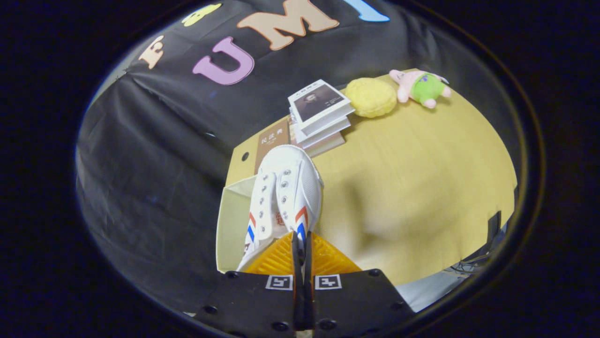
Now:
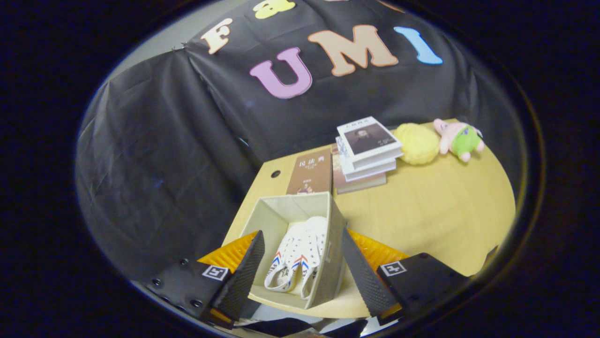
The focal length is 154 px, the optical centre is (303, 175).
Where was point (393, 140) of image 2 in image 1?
[341, 98]
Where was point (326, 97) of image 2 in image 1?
[271, 72]
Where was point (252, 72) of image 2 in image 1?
[194, 70]
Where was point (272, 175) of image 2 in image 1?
[242, 158]
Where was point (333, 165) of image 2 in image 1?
[290, 136]
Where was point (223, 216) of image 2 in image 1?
[214, 210]
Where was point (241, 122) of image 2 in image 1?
[200, 118]
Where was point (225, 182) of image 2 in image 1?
[204, 178]
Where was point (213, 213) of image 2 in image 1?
[204, 210]
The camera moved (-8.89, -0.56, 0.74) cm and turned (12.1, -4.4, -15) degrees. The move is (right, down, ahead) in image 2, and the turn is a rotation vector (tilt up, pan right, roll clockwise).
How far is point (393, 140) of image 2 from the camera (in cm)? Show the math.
Match in image 1: (341, 98)
Lens distortion: too large to triangulate
Depth ≈ 41.7 cm
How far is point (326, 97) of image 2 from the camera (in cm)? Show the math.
Match in image 1: (271, 72)
Lens distortion: too large to triangulate
Depth ≈ 69.6 cm
